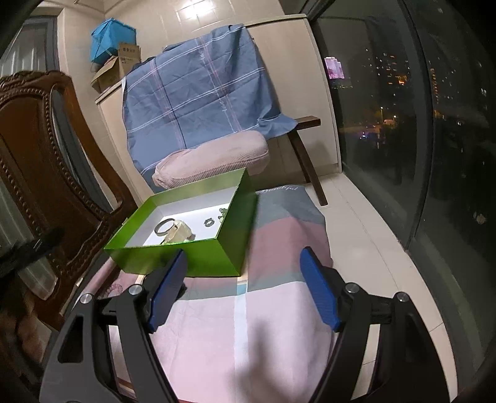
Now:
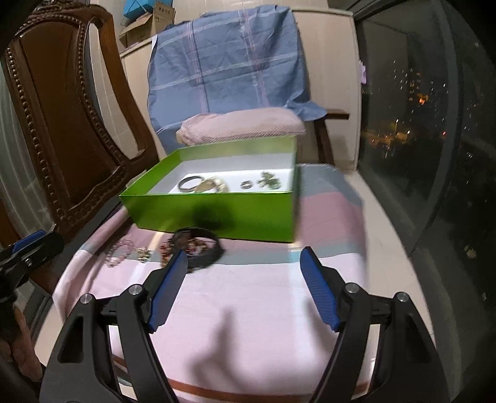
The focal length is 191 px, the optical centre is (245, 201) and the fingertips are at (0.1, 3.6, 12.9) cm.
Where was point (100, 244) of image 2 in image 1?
[96, 289]
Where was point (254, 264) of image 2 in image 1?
[209, 298]
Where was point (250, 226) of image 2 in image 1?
[204, 266]
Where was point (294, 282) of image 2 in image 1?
[239, 314]
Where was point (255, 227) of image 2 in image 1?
[205, 267]
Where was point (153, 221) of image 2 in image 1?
[135, 266]
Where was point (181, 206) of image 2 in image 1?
[153, 253]
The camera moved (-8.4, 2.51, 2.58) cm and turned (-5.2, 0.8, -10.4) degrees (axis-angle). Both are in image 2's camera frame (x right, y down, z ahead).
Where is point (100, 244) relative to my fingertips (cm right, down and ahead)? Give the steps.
In image 1: (96, 289)
Lens distortion: too large to triangulate
Depth ≈ 24.1 cm
Right of the camera ≈ -23.9 cm
Down from the camera ≈ 7.1 cm
Offset = (right, down, depth) − fingertips = (-23.9, 7.1, 24.1) − (0.1, 3.6, 12.9) = (-24.0, 3.5, 11.2) cm
Between the fingers? no
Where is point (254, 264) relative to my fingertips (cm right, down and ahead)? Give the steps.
In image 1: (209, 298)
Lens distortion: too large to triangulate
Depth ≈ 21.2 cm
Right of the camera ≈ 1.0 cm
Down from the camera ≈ 7.3 cm
Offset = (right, down, depth) − fingertips = (1.0, 7.3, 21.2) − (0.1, 3.6, 12.9) = (0.9, 3.7, 8.3) cm
Between the fingers? no
